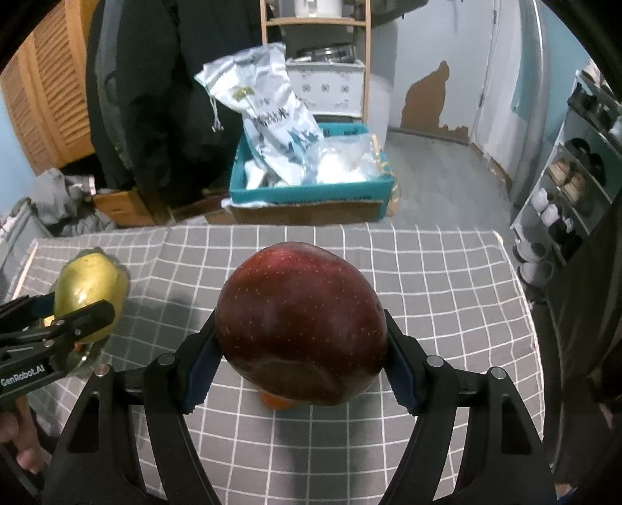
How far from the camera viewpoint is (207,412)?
8.55 inches

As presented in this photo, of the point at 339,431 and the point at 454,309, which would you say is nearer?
the point at 339,431

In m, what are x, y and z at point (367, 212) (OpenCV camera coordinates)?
(0.153, -0.089, 0.529)

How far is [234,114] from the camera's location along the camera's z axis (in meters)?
0.513

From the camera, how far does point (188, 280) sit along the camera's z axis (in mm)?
319

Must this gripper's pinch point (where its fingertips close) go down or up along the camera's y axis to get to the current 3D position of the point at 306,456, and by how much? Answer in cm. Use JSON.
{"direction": "down", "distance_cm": 18.0}

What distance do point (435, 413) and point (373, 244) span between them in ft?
0.979

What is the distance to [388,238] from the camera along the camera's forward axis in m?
0.339

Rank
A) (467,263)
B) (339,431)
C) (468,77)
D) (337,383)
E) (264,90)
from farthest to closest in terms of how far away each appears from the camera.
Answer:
(468,77)
(264,90)
(467,263)
(339,431)
(337,383)

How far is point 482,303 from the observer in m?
0.269

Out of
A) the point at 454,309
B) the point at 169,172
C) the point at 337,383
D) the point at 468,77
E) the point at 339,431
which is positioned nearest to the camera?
the point at 337,383

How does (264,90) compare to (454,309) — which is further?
(264,90)

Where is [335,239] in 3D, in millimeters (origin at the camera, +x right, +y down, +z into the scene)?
(48, -17, 333)

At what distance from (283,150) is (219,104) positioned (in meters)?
0.182

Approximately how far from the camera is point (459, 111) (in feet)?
3.833

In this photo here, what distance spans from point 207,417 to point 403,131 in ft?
5.751

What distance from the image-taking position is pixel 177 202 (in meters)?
0.796

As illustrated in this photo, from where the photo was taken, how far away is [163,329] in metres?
0.270

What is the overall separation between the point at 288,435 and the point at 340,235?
267 millimetres

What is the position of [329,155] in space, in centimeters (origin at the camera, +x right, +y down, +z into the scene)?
(6.3, -20.9, 49.3)

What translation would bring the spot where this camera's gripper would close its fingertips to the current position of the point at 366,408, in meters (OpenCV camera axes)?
(0.073, 0.141, 0.092)

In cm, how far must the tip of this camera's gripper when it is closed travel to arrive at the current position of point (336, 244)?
21.3

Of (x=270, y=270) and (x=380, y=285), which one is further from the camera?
(x=380, y=285)

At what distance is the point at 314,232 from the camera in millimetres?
337

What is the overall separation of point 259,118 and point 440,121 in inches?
58.00

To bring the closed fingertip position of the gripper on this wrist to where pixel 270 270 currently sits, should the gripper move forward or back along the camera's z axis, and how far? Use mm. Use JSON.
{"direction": "back", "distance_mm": 49}

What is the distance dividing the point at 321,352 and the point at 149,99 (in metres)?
0.597
